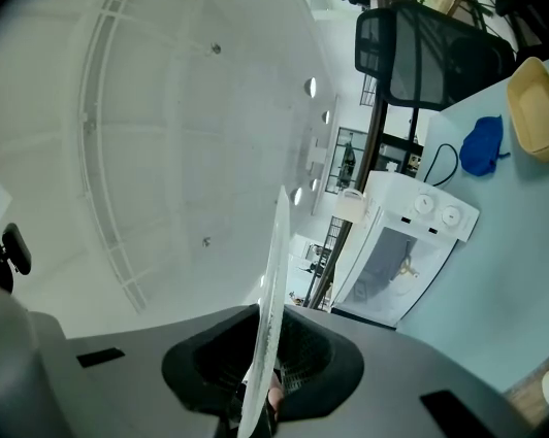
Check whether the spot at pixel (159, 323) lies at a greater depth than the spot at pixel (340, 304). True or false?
true
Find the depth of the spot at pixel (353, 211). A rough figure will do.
44 cm
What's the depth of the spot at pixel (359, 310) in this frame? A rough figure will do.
43 cm
